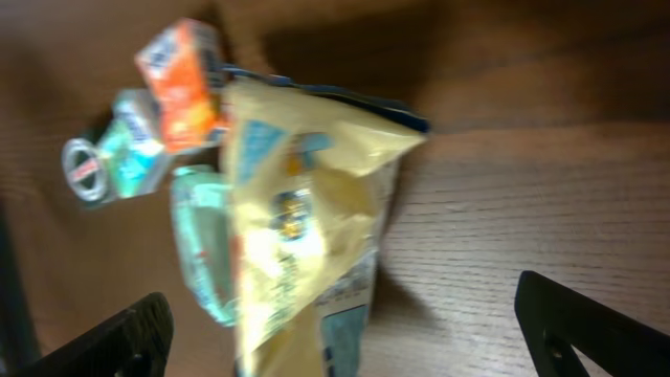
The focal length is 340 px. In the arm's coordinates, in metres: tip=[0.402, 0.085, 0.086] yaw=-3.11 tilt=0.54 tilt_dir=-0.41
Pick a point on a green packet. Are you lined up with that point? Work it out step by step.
Green packet: at (199, 189)
Spot straight below the gripper: (424, 218)
Error right in the picture ≈ -0.127 m
Error up in the picture ≈ 0.010 m
Picture right, in the arm's axes = (cos(yaw), sin(yaw)) = (cos(-3.11), sin(-3.11)) = (-1.000, -0.032)
Picture up, in the arm's axes = (-sin(yaw), cos(yaw)) = (0.032, -1.000)
Move = error right × picture right + error up × picture up = -0.127 × (-1.000, -0.032) + 0.010 × (0.032, -1.000) = (0.127, -0.006) m
Goal = tip + move = (0.402, 0.085) + (0.127, -0.006) = (0.529, 0.079) m
Length of the move = √(0.127² + (-0.006)²) = 0.127 m
Lined up (within 0.02 m)? 0.127 ≥ 0.02, so no
